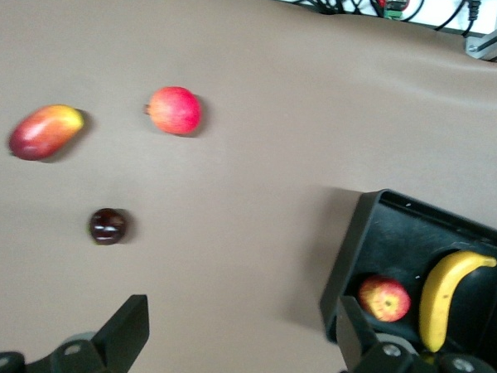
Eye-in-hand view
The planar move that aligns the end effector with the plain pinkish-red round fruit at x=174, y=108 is 12.3 centimetres left and 15.7 centimetres up.
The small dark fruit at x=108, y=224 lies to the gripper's left.
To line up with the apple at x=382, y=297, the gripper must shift right.
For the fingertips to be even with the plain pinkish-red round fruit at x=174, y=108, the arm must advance 33.1 centimetres.
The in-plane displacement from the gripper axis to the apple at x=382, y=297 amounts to 19.9 centimetres right and 13.6 centimetres down.
